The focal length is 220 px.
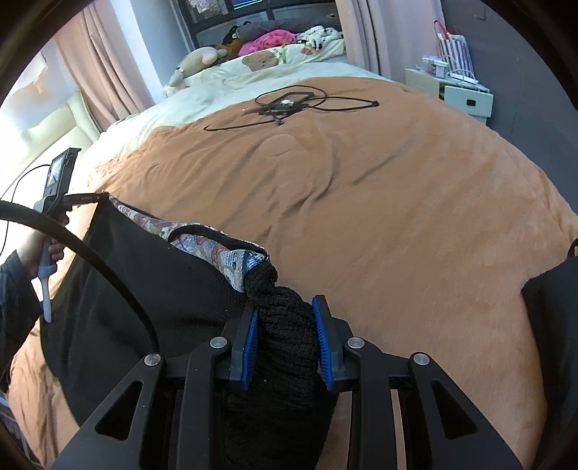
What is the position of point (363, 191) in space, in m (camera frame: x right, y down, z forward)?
(0.076, -0.051, 0.213)

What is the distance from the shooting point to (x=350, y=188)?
0.22m

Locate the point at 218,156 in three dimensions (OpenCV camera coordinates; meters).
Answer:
(-0.100, -0.129, 0.316)

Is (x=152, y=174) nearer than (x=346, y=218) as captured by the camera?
No

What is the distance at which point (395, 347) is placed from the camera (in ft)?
0.40

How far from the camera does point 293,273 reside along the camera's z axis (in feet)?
0.57

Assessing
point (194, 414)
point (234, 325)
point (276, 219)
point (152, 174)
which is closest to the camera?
point (194, 414)

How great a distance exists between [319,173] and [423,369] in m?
0.22

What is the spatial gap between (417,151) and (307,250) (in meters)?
0.20

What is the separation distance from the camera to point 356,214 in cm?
19.7

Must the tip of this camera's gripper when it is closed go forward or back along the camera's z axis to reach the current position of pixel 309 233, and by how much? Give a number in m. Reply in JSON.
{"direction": "forward", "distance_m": 0.064}

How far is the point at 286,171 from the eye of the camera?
25.6 centimetres

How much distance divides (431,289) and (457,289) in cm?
2.2

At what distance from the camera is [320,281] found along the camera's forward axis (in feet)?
0.54

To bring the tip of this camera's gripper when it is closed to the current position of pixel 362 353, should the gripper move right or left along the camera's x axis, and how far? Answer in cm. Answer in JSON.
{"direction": "right", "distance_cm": 2.5}

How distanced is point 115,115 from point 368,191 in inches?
55.35

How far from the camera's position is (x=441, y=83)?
2.552ft

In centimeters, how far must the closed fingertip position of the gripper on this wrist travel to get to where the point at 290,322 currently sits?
2.9

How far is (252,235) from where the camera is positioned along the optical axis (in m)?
0.21

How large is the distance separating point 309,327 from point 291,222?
11.9 cm

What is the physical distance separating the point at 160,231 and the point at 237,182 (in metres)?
0.11

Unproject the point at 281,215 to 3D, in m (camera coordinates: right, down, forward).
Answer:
(-0.004, -0.026, 0.215)

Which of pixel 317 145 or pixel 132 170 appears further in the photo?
pixel 132 170

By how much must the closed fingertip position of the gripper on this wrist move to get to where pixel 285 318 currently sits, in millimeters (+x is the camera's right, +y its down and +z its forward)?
(-1, -2, -28)

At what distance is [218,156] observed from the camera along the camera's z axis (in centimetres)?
31.8

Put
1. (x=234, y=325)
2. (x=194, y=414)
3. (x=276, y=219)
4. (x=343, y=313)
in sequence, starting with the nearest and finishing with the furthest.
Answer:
(x=194, y=414) < (x=234, y=325) < (x=343, y=313) < (x=276, y=219)

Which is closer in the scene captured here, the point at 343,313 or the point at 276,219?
the point at 343,313
